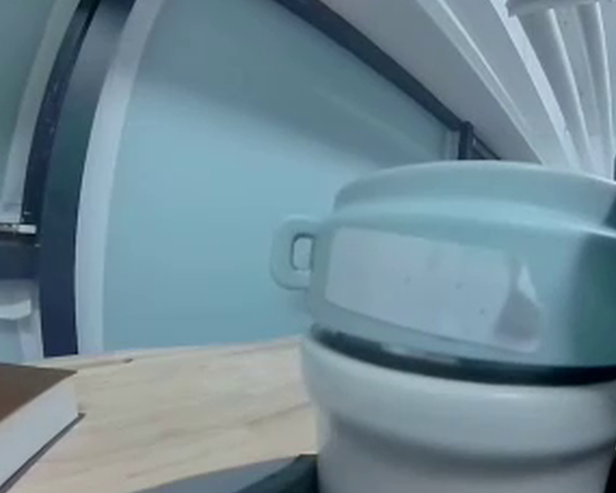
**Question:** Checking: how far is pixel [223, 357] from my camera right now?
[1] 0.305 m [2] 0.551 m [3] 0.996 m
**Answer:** 2

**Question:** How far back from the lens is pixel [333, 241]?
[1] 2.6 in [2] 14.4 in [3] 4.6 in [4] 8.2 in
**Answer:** 1

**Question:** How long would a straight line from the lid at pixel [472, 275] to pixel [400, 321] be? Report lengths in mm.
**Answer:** 14 mm.

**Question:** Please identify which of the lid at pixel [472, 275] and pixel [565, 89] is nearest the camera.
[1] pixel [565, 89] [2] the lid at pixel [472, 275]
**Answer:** 2

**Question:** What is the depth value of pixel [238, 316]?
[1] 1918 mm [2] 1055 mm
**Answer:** 2

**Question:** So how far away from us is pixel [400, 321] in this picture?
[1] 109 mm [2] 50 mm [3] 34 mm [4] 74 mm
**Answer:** 2

